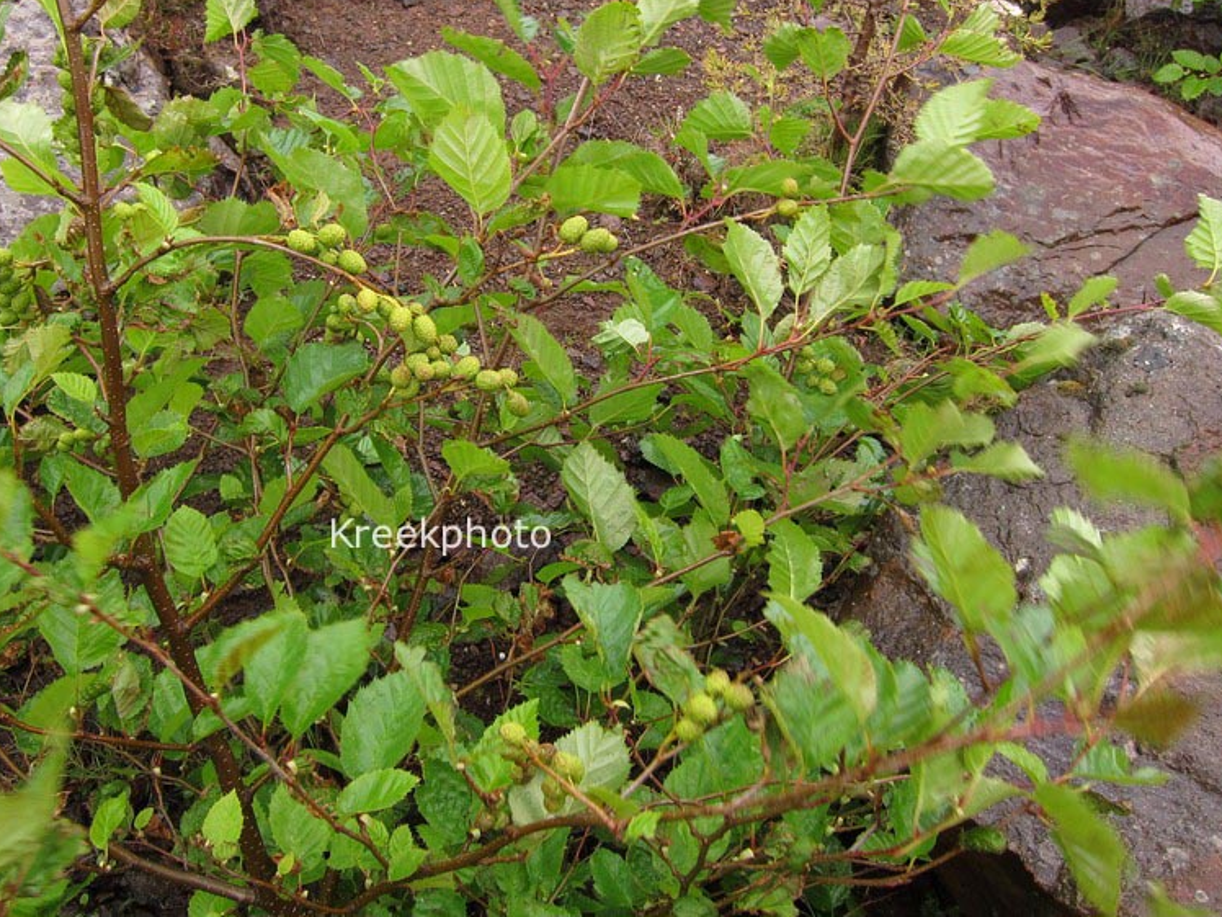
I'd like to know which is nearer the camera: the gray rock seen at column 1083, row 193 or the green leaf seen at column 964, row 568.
green leaf
